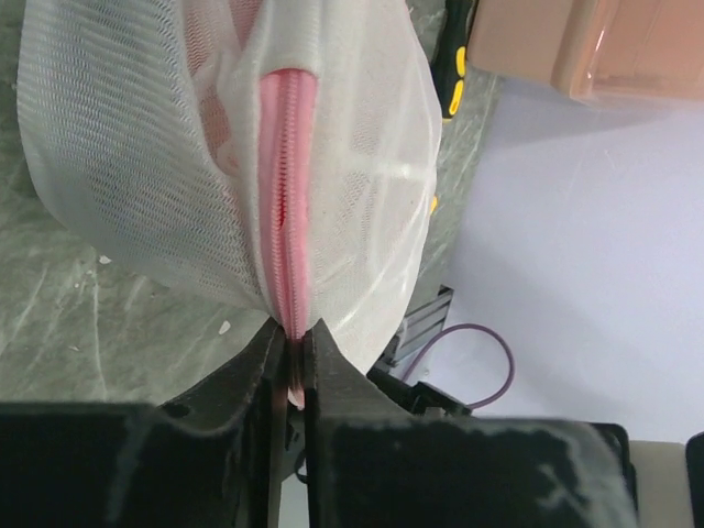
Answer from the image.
The estimated depth of the spot at pixel <270, 174> from the camera is 122 mm.
From the lens, the spot at pixel <626, 458> is about 191 mm away.
Between the spot at pixel <486, 224> and the spot at pixel <9, 245>, the object deeper in the scene is the spot at pixel <486, 224>.
The z-distance from the camera to the spot at pixel <653, 189> is 583 mm.
The distance from the camera to the spot at pixel <164, 26> is 119 mm.
The distance from the camera to the spot at pixel <175, 338> is 271 mm.
